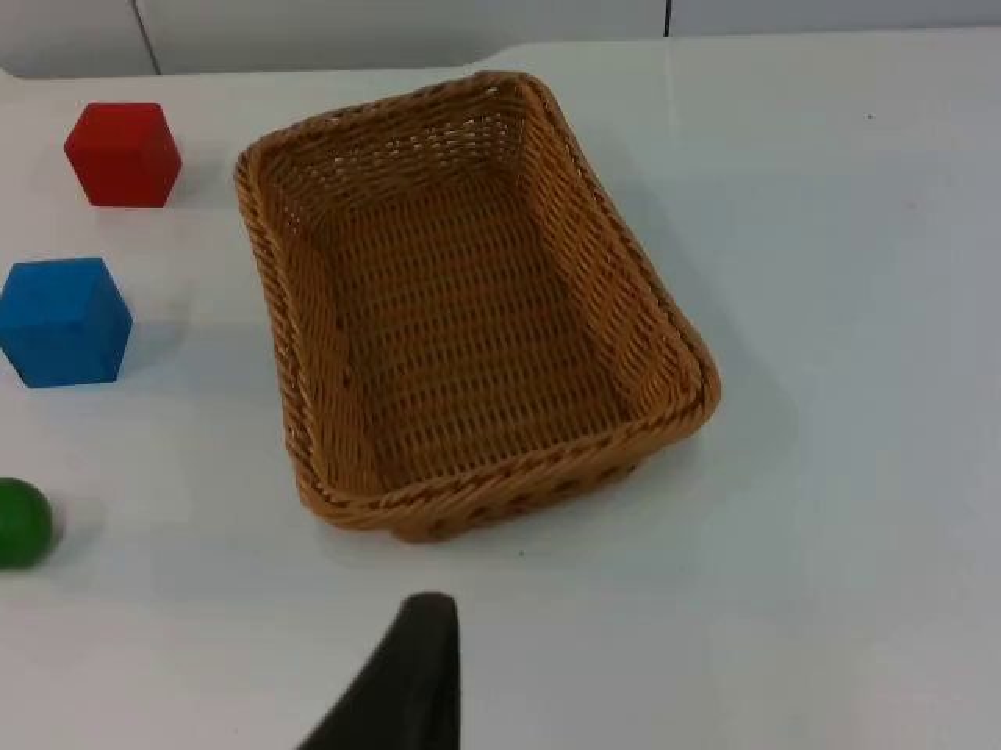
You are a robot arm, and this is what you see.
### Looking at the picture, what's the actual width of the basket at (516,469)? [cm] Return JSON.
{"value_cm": 18.9}

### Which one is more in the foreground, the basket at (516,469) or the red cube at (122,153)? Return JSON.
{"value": "basket"}

